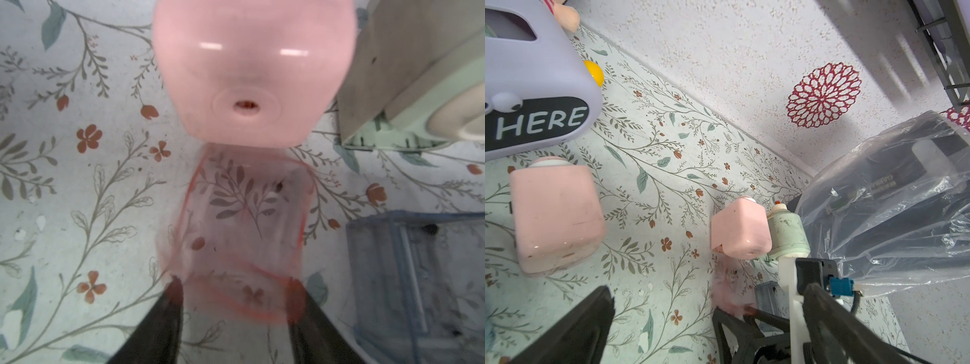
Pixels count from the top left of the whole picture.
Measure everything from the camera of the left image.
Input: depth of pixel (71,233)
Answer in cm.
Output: 11.0 cm
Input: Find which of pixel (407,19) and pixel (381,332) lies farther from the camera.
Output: Pixel (381,332)
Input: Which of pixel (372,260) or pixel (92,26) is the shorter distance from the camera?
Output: Pixel (372,260)
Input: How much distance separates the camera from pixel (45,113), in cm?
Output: 12.5 cm
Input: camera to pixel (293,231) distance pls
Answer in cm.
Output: 11.5 cm
